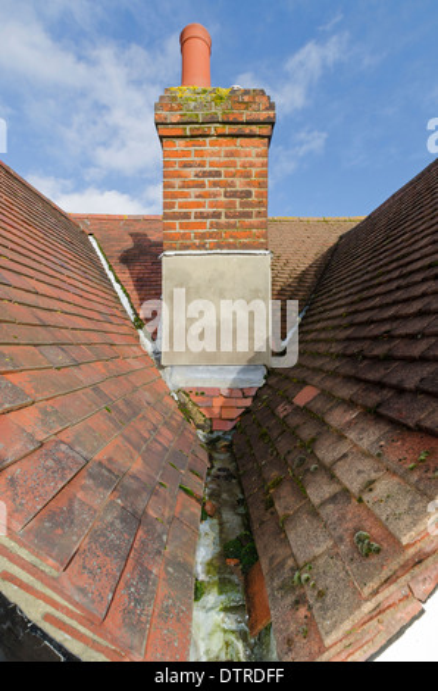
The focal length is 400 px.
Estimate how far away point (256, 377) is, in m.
2.896
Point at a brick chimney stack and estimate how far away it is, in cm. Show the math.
Location: (213, 221)
Opposite edges: (202, 27), (222, 430)
Apparent span = sqrt((222 - 202)^2 + (430 - 27)^2) = 403 px
Physical span ≈ 282.6 cm
Depth = focal length * physical span / apparent span = 400 * 282.6 / 403 = 280.5 cm
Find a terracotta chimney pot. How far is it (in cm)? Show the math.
Location: (196, 56)
Opposite edges: (194, 24), (197, 86)
Apparent span = sqrt((197 - 194)^2 + (86 - 24)^2) = 62 px
Physical span ≈ 48.6 cm
Depth = focal length * physical span / apparent span = 400 * 48.6 / 62 = 313.5 cm
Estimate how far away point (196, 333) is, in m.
2.847
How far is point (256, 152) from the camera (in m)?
2.814
